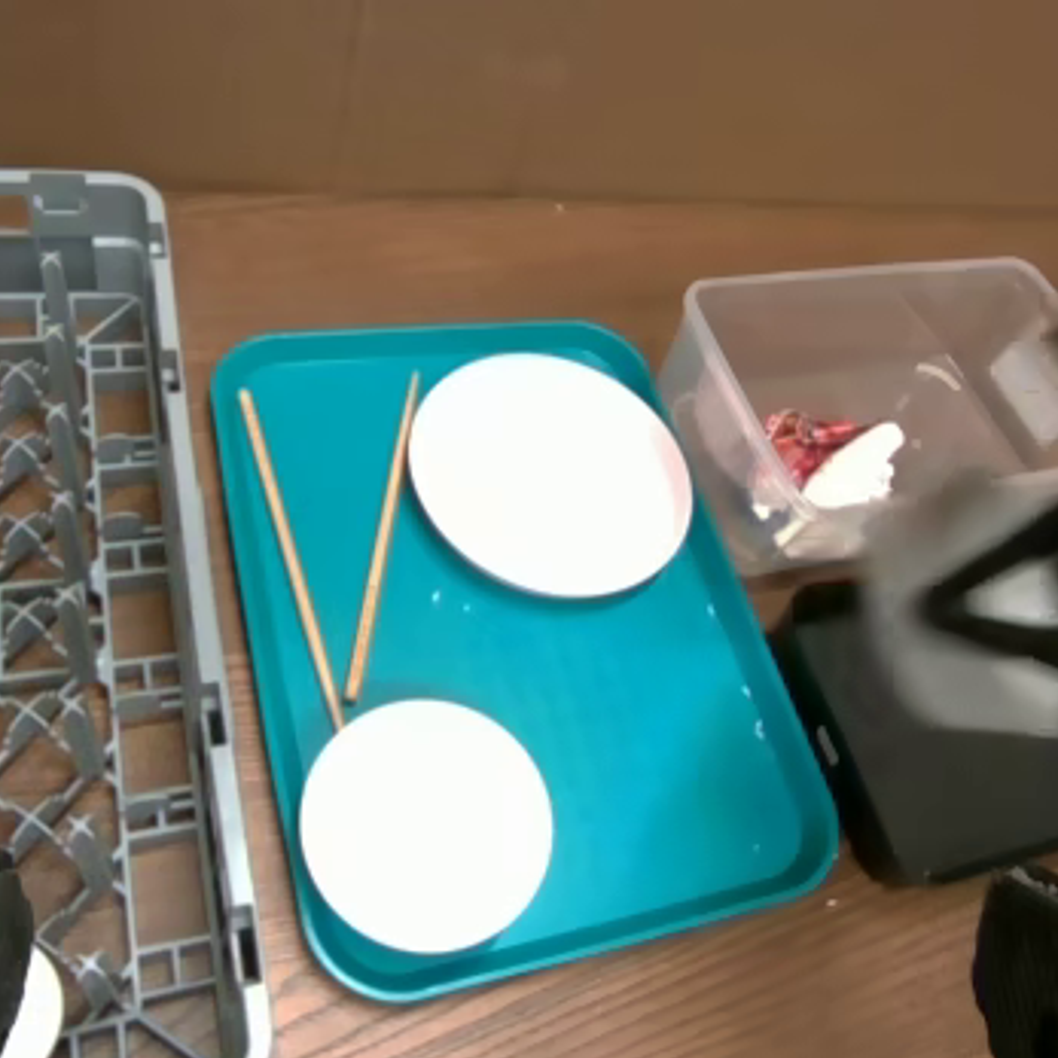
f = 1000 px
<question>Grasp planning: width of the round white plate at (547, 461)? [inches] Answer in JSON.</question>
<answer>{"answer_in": 7.3}</answer>
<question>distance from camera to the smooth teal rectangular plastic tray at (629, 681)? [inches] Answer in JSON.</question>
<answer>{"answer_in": 23.0}</answer>
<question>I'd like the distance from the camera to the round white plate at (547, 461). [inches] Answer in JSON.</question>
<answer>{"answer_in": 25.4}</answer>
